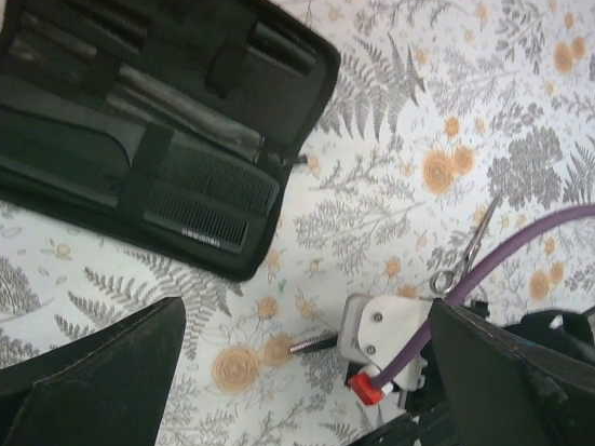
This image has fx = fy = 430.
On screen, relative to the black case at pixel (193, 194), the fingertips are lower.
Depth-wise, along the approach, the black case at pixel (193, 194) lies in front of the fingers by 163 millimeters.
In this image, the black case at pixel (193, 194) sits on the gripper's left.
